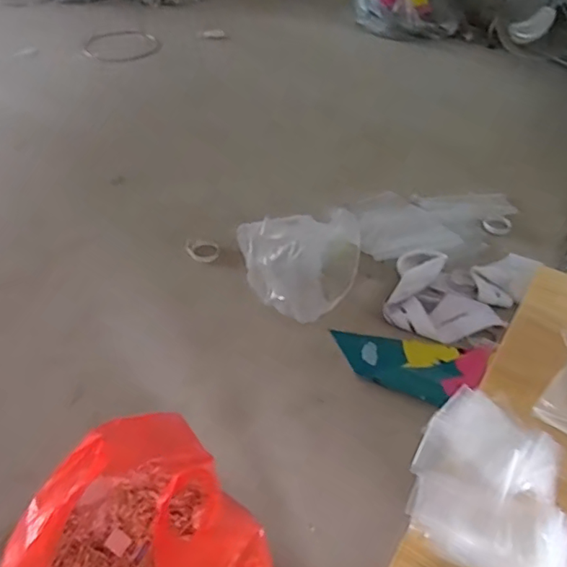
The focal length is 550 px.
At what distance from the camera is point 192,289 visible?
160.3 cm

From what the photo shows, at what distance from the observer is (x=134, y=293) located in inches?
63.83

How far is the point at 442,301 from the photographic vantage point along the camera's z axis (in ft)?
4.833

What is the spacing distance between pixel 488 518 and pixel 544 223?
1.767m

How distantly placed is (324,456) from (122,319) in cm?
67.2

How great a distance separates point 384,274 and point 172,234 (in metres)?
0.671

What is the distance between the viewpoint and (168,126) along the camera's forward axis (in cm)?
268.3

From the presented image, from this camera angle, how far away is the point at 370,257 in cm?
168.4

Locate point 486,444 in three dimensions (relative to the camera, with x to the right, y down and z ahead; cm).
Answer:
(22.6, 17.9, 60.8)

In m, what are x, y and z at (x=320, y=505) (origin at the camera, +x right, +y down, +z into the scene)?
(0.083, 0.497, 1.226)

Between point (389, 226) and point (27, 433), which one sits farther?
point (389, 226)

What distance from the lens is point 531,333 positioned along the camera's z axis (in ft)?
2.525

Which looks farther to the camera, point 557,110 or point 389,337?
point 557,110

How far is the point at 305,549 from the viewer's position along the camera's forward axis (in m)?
1.179

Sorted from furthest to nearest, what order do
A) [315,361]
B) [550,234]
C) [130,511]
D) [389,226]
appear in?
1. [550,234]
2. [389,226]
3. [315,361]
4. [130,511]

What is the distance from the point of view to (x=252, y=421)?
4.313 feet

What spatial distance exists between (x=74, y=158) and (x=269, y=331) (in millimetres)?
1093

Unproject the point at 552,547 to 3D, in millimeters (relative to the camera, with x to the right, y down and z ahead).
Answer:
(267, 261, 543)

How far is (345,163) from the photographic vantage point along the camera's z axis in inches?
112.17

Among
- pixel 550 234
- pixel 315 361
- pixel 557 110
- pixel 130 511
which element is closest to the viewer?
pixel 130 511

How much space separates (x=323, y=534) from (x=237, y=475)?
0.762 feet

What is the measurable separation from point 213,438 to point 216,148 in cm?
178.6

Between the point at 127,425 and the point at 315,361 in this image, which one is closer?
the point at 127,425
